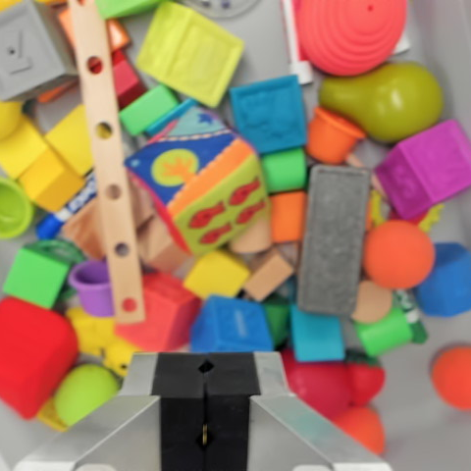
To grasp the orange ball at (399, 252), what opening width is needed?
5.8 cm
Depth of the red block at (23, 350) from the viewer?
44.1 cm
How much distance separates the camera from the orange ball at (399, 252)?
41.6 cm
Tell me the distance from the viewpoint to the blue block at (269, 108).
39.8 cm
